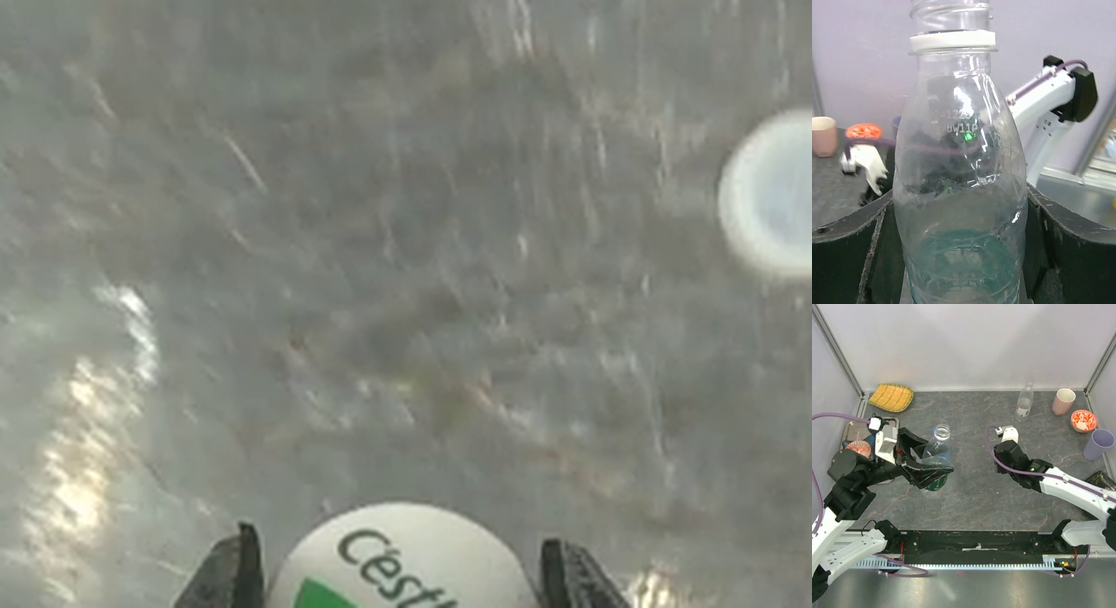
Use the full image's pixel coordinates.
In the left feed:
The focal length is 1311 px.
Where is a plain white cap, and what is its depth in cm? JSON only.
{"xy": [806, 195], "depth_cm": 25.4}
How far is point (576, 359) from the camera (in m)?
0.266
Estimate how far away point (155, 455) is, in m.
0.269
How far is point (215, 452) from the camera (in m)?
0.269
